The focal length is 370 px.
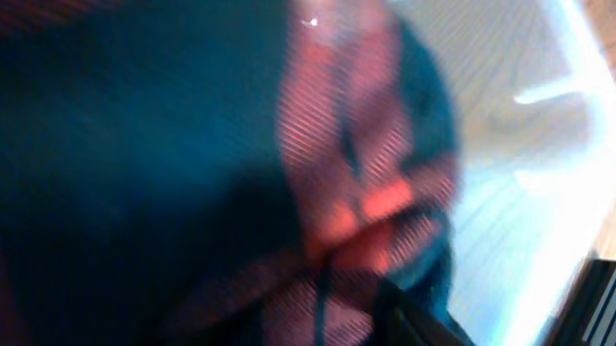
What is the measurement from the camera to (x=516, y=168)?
335 millimetres

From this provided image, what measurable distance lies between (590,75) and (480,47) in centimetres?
19.2

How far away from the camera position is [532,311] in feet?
1.084

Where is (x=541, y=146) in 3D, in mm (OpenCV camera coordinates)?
(221, -25, 359)

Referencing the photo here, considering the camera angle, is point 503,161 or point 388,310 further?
point 503,161

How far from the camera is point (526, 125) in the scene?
0.350m

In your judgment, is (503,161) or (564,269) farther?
(564,269)

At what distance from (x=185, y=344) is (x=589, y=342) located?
39.3cm

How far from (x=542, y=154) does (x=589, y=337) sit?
0.167 meters

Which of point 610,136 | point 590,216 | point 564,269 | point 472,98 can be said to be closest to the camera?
point 472,98

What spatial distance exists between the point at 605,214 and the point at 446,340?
0.457m

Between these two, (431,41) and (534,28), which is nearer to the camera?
(431,41)

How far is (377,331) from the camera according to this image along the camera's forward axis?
3.56 inches

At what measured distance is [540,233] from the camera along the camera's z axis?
347mm

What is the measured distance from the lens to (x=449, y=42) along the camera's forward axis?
301mm

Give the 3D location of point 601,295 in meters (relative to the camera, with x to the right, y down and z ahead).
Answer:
(0.275, 0.115, 0.356)

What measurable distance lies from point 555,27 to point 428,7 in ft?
0.626

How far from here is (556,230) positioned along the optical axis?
0.361 metres

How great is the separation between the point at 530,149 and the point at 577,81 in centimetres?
12.5

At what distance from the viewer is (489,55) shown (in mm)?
328

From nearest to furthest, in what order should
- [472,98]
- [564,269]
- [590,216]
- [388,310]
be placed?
1. [388,310]
2. [472,98]
3. [564,269]
4. [590,216]

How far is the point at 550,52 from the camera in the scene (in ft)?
1.252

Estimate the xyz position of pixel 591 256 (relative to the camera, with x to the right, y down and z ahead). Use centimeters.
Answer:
(29.2, 8.7, 39.2)
